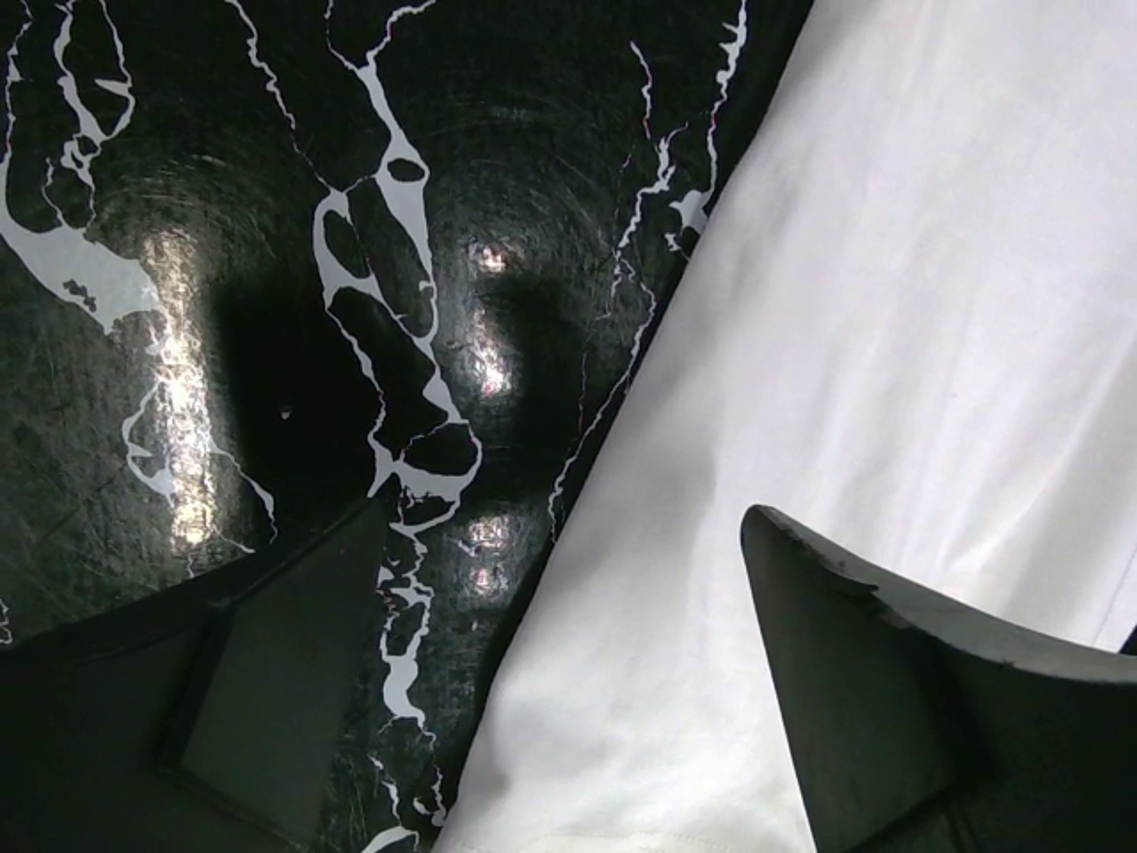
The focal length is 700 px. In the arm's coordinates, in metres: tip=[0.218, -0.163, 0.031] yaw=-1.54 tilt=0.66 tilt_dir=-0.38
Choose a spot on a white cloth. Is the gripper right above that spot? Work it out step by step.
White cloth: pixel (889, 267)
Going straight down, the gripper lands at: (535, 487)
Gap right in the picture ≈ 0.093 m
Gap up in the picture ≈ 0.053 m
Picture right, in the arm's axes = (cos(yaw), sin(yaw)) = (cos(-1.54), sin(-1.54)) = (0.031, -1.000)
Picture up, in the arm's axes = (-sin(yaw), cos(yaw)) = (1.000, 0.031)
Move = gap right × picture right + gap up × picture up = 0.093 × (0.031, -1.000) + 0.053 × (1.000, 0.031) = (0.056, -0.091) m
Goal = tip + move = (0.218, -0.163) + (0.056, -0.091) = (0.274, -0.254) m
Distance to move = √(0.056² + (-0.091)²) = 0.107 m
Lined up (within 0.02 m)? 0.107 ≥ 0.02, so no
